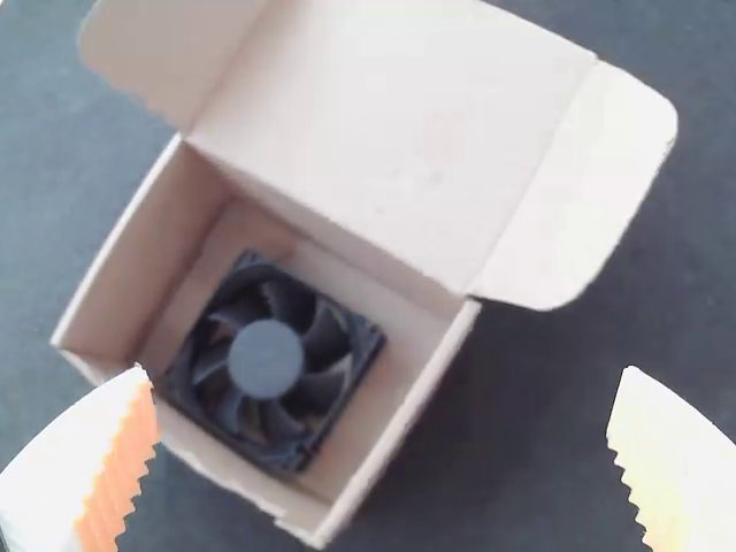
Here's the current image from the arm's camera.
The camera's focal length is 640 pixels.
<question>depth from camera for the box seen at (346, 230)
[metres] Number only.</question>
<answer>0.284</answer>
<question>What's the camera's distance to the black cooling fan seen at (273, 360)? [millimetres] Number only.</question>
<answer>331</answer>
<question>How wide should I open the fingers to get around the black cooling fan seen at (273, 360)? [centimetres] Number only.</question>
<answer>9.4</answer>
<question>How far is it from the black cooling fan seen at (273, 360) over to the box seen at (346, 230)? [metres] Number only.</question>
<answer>0.089</answer>
